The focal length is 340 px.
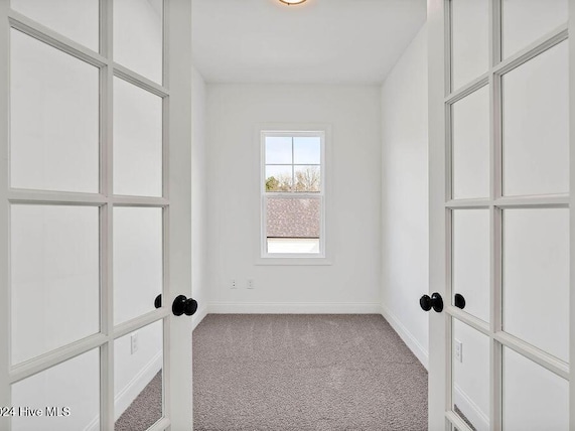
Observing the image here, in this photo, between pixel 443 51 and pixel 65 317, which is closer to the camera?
pixel 65 317

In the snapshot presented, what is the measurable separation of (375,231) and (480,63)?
3.28 m

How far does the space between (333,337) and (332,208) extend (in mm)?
1487

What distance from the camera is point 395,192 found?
3.52 m

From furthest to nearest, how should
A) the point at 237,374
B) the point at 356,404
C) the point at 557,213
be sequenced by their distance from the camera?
the point at 237,374
the point at 356,404
the point at 557,213

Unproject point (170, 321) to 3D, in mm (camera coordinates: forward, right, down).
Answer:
(1054, -355, 324)

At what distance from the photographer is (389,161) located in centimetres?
373

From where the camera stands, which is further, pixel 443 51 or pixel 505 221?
pixel 443 51

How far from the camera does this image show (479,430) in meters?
0.88

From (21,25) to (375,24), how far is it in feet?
8.67

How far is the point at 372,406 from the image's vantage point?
207cm

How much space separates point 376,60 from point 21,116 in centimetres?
329

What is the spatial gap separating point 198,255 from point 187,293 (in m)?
2.61

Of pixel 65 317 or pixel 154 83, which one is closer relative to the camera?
pixel 65 317

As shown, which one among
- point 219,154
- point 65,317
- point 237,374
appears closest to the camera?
point 65,317

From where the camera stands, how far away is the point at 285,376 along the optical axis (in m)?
2.48

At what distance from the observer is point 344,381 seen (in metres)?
2.40

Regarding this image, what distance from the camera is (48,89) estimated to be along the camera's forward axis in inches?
30.8

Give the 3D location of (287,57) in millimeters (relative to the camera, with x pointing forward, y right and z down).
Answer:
(3340, 3, -1539)

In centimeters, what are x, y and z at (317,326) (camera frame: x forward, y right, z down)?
(357, 32, 116)

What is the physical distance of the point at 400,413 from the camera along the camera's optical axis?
1.99 meters

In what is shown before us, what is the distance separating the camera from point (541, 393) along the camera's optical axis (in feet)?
2.40

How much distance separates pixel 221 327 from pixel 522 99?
11.0 ft
